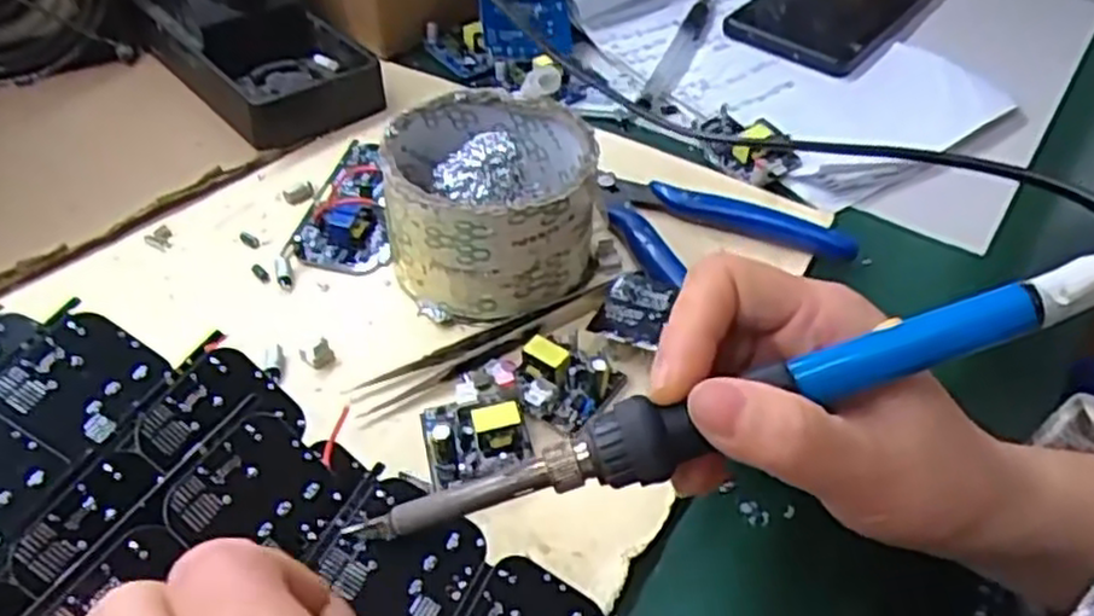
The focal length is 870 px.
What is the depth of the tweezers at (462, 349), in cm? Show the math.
Edges: (346, 403), (612, 282)
Real span across the line of sight ≈ 11.0 cm
Span in the image = √((612 - 346)² + (403 - 282)²) = 292 px
Distance = focal length · real span / span in the image = 870 · 11.0 / 292 = 32.8 cm
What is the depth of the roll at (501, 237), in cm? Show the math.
Edges: (488, 87), (488, 320)
Real span across the line of sight ≈ 9.2 cm
Span in the image = 320 - 87 = 233 px
Distance = focal length · real span / span in the image = 870 · 9.2 / 233 = 34.4 cm
